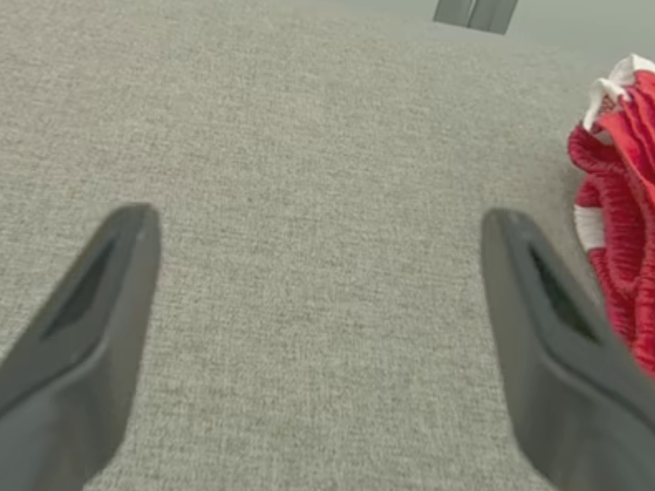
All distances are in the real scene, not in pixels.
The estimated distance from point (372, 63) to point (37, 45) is 155 millimeters.
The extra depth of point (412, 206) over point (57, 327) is 215 millimeters.
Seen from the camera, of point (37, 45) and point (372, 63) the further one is point (372, 63).
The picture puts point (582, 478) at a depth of 77 millimeters.
